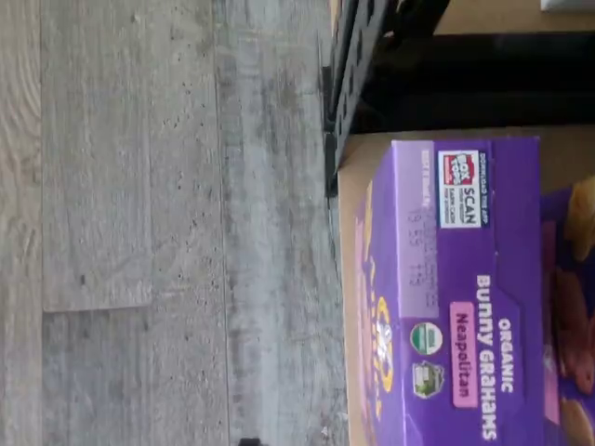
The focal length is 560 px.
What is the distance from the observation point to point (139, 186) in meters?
0.451

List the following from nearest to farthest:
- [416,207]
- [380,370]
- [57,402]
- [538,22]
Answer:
1. [416,207]
2. [380,370]
3. [538,22]
4. [57,402]

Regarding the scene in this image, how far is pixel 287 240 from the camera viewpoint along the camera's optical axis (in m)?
0.450

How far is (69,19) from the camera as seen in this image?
0.464 m

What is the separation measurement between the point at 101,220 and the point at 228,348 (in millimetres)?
143

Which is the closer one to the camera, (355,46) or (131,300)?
(355,46)

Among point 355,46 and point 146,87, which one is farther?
point 146,87

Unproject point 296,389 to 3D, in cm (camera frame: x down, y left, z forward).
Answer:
(12.2, 0.7, 43.8)

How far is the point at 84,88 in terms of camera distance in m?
0.458

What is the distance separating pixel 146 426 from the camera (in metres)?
0.431

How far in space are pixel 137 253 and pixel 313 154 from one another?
162mm

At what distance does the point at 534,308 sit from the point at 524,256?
0.016 metres

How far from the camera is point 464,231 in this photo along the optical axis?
0.578 ft

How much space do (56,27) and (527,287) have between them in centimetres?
43.8

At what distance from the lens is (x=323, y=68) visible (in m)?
0.441

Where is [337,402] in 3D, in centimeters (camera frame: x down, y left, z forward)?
(13.2, -2.5, 43.8)

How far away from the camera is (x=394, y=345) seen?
0.600 feet

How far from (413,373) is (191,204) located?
311 millimetres

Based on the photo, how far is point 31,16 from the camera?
0.463 m

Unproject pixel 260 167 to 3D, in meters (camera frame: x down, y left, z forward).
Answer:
(-0.053, 0.036, 0.456)

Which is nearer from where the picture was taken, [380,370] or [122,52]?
[380,370]

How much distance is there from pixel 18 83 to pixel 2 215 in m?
0.108

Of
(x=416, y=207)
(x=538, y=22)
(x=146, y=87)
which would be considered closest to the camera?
(x=416, y=207)
